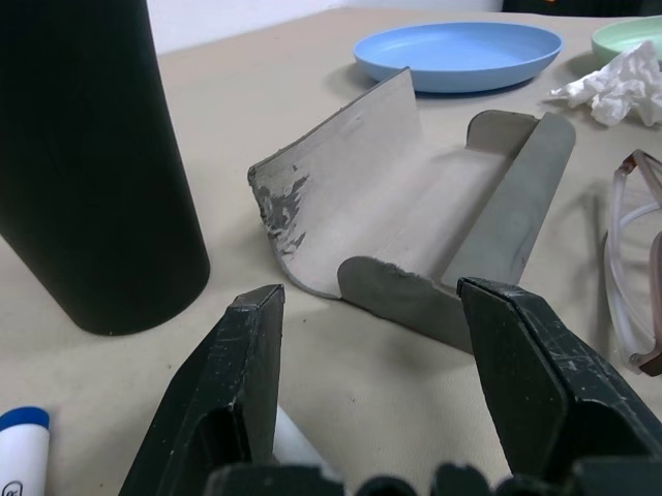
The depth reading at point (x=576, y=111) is 0.27 m.
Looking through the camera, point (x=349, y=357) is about 0.13 m away.
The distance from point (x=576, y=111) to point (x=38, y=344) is 0.33 m.
